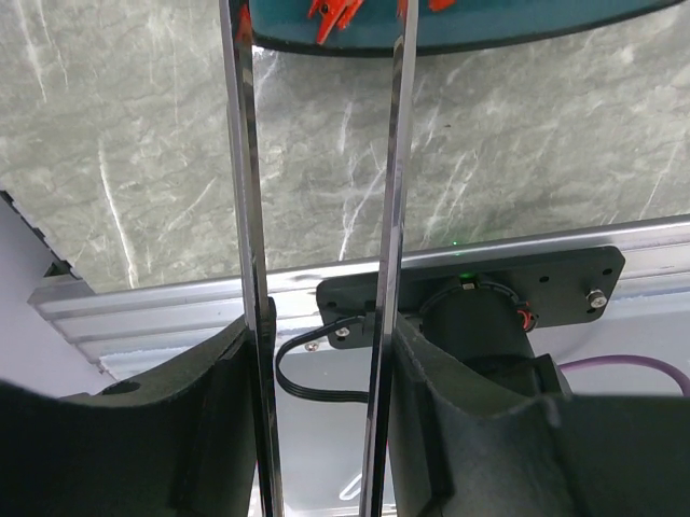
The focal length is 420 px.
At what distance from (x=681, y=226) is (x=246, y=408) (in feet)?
0.933

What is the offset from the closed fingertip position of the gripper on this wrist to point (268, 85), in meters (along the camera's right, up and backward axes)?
(-0.029, 0.099, -0.045)

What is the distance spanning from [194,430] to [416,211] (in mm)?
199

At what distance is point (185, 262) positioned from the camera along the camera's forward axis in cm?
27.3

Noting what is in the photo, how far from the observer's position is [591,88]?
198mm

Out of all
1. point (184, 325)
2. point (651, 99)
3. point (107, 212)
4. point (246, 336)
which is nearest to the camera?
point (246, 336)

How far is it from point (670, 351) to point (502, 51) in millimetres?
315

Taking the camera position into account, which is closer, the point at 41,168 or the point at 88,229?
the point at 41,168

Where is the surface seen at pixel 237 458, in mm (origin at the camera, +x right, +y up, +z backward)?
(-25, -46, -98)

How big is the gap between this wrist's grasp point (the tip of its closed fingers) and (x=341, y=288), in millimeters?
133

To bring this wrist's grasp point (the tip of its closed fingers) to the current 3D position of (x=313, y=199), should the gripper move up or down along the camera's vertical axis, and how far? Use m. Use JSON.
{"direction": "up", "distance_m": 0.053}

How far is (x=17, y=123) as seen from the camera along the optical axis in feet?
0.673

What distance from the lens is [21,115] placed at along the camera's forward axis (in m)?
0.202

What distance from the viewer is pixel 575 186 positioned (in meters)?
0.238

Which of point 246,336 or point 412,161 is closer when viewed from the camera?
point 246,336

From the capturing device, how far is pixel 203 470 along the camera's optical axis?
0.244ft

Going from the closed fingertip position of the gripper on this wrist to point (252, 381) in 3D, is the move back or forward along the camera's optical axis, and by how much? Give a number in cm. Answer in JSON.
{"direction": "back", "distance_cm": 3.7}

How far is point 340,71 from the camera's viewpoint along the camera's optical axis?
19.1cm

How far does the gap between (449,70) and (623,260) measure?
0.175m

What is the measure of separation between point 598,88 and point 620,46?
1.9 cm

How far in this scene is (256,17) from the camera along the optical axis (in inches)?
6.03

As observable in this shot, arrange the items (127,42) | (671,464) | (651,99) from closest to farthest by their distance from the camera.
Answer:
(671,464), (127,42), (651,99)

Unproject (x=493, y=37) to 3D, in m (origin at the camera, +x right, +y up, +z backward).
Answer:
(0.059, 0.088, -0.165)

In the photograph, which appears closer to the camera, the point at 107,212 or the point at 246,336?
the point at 246,336

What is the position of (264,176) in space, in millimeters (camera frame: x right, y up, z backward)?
(-43, 46, -229)

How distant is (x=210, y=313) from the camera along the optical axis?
1.011ft

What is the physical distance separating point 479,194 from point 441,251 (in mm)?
46
